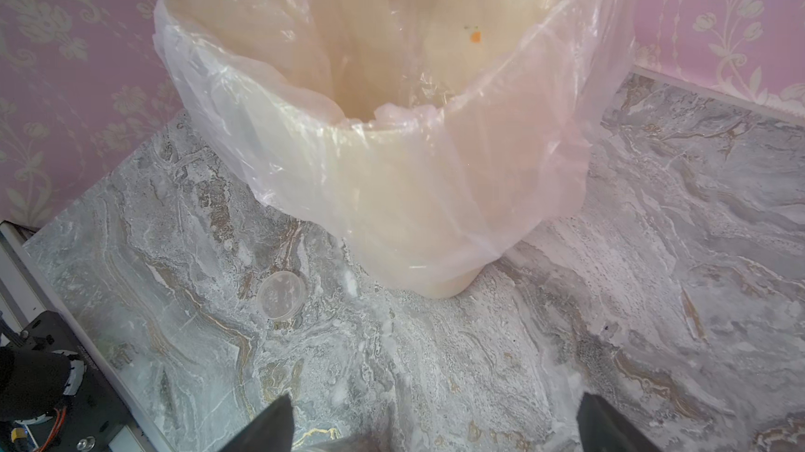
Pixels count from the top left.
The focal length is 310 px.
Sorting the image centre and the loose lid by x descending, which comes first, the centre or the object?
The centre.
Should a stitched panorama frame go on the left or right edge to reveal more space on the side of the gripper opposite the loose lid?
Right.
